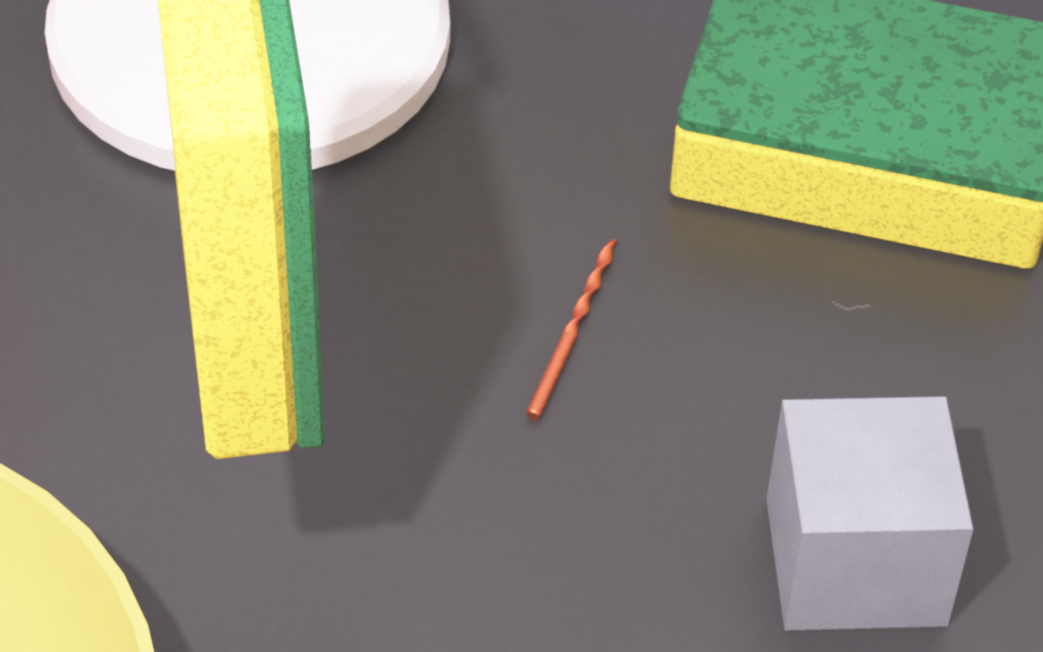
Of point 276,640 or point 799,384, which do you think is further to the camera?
point 799,384

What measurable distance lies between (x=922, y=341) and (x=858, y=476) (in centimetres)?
9.3

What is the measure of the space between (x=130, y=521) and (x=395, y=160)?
145 mm

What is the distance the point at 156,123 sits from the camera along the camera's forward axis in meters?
0.727

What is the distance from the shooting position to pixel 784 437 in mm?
630

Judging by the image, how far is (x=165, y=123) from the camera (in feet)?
2.386

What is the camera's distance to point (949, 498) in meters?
0.612

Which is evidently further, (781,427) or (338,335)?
(338,335)

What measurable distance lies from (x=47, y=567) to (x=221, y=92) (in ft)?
0.508

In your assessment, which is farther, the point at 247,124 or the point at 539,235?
the point at 539,235

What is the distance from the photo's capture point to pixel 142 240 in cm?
71.6

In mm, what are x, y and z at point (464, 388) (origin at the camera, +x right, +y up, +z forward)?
(-15, -17, 684)

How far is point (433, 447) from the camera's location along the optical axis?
67.0 centimetres

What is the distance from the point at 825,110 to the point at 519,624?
0.573ft

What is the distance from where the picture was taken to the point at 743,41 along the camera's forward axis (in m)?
0.728

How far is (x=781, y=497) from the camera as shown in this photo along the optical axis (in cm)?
63.7

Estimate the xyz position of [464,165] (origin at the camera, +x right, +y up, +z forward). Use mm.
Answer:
(-16, 46, 739)
